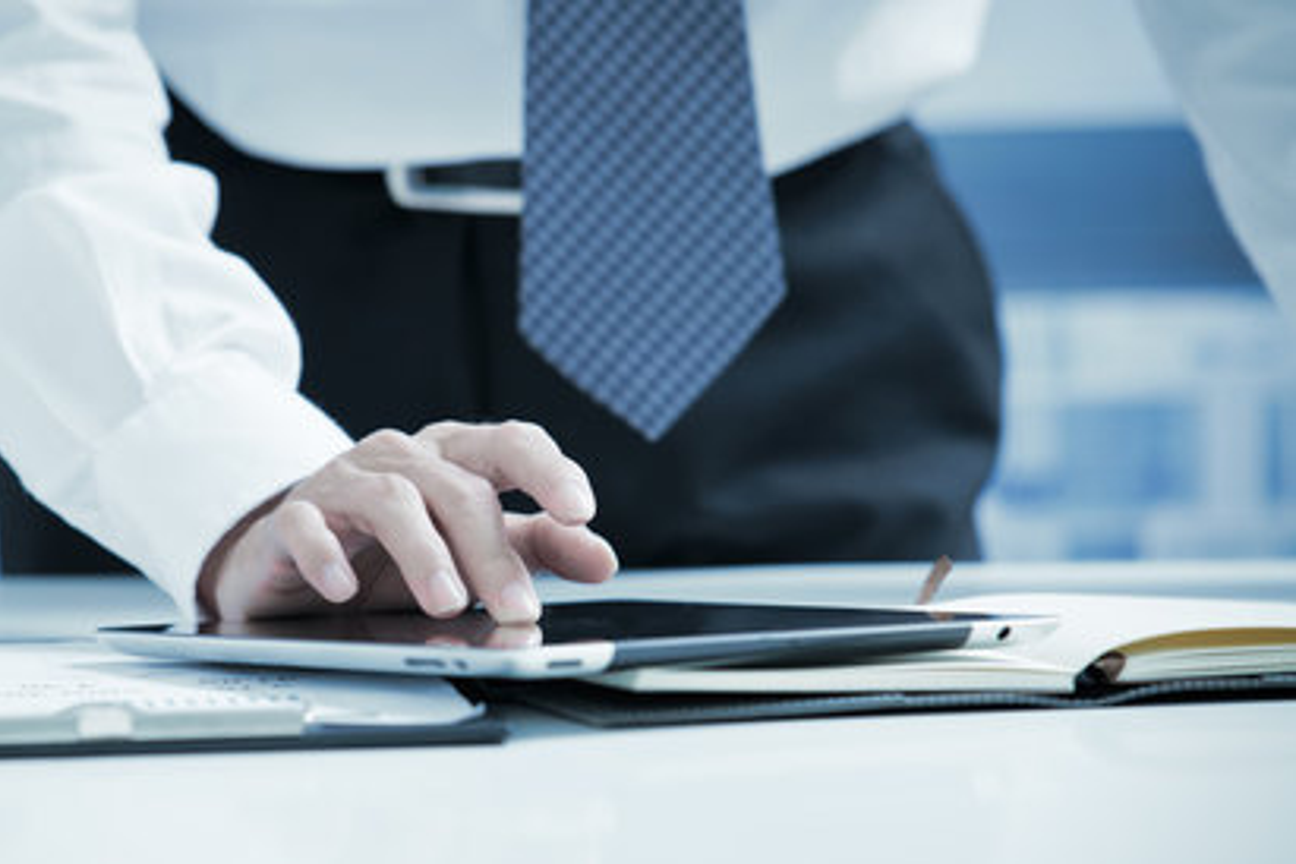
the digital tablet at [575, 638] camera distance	67 cm
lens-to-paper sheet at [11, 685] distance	69 cm
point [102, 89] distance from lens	102 cm
